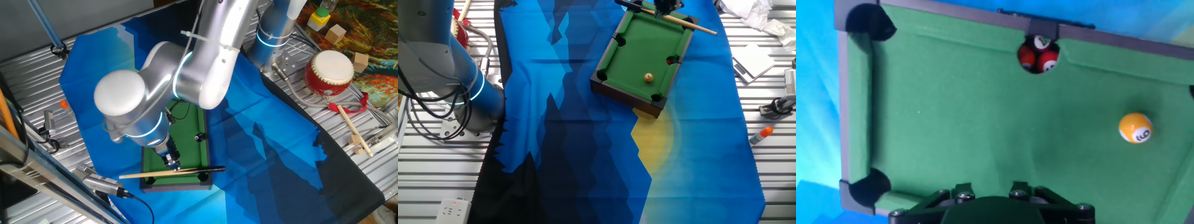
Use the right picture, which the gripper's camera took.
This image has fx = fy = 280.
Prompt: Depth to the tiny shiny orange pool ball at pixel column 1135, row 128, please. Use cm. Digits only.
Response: 23

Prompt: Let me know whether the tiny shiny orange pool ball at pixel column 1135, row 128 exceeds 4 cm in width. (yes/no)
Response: no

